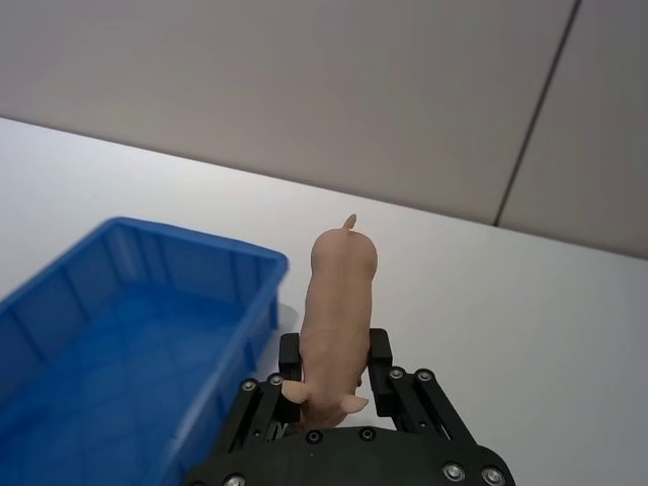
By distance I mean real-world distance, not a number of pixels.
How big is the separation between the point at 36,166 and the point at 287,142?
0.373 m

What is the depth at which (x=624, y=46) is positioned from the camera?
0.369 metres

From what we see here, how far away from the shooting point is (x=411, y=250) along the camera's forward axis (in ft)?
1.526

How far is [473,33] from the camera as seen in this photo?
40.5 cm

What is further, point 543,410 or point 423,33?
point 423,33

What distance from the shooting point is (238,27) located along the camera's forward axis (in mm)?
484

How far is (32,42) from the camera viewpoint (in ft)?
1.980

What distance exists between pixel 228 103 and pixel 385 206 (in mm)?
258

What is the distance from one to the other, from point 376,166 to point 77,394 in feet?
1.337

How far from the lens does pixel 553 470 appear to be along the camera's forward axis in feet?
0.908

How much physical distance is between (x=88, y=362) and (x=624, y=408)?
43.4 cm

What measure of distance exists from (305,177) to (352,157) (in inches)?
3.20

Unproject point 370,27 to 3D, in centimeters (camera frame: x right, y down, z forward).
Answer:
(5.3, -23.7, 43.5)

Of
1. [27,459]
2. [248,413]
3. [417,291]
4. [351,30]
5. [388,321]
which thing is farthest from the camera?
[351,30]

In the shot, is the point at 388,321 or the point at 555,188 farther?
the point at 555,188

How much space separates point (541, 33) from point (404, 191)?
0.745 ft

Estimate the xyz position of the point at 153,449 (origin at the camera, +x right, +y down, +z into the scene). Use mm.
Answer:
(-118, 144, 276)

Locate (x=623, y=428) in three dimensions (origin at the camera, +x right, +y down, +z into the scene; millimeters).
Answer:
(230, 142, 302)

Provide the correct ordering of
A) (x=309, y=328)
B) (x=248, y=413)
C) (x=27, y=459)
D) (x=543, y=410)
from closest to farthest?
(x=248, y=413) → (x=309, y=328) → (x=27, y=459) → (x=543, y=410)

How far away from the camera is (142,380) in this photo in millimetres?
315

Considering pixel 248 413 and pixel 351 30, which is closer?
pixel 248 413

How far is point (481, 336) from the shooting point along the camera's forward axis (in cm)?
36.8

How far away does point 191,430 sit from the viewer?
22.2cm
